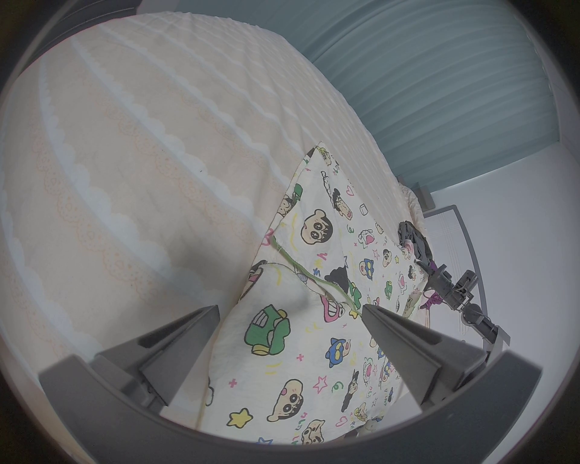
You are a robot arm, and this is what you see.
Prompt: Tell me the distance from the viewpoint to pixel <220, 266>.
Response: 11.2 centimetres

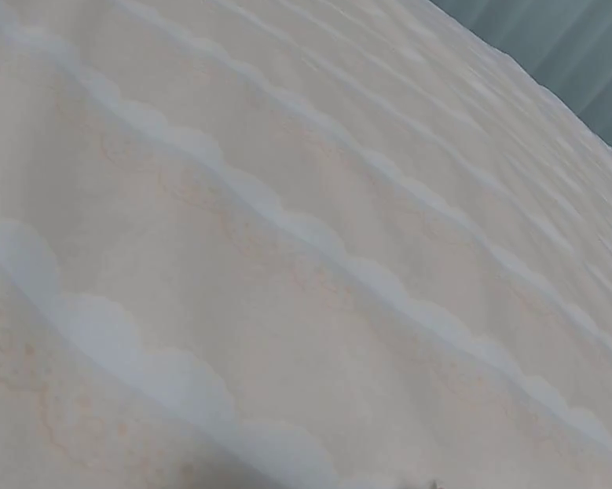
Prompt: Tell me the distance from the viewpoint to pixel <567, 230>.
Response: 26.8 centimetres

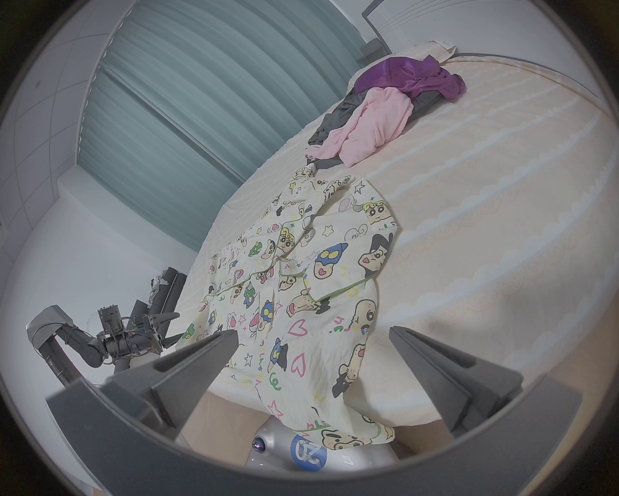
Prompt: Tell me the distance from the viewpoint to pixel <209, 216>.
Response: 193.2 centimetres

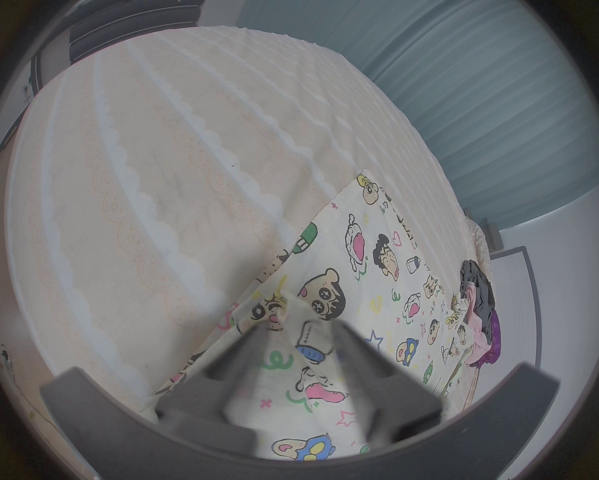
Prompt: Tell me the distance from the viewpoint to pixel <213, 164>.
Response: 11.6 centimetres

